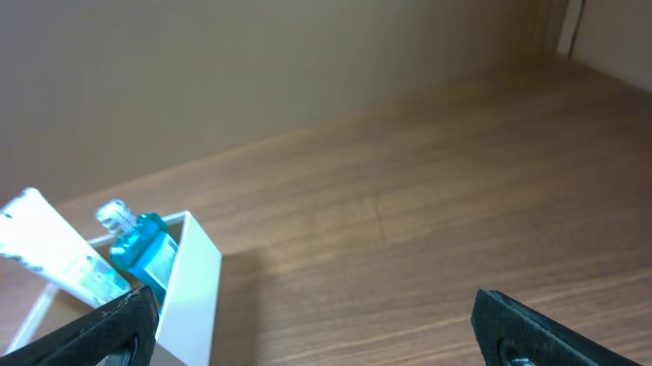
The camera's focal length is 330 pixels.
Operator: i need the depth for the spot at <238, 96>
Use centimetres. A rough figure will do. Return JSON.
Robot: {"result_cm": 69}
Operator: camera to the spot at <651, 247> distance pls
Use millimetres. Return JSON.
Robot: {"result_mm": 351}
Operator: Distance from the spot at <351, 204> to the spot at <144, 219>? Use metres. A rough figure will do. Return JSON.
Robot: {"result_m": 0.29}
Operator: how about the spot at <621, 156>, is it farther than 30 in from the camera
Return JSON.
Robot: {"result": false}
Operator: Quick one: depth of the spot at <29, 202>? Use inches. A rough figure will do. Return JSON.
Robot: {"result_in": 15}
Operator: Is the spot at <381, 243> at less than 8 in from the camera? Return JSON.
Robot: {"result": false}
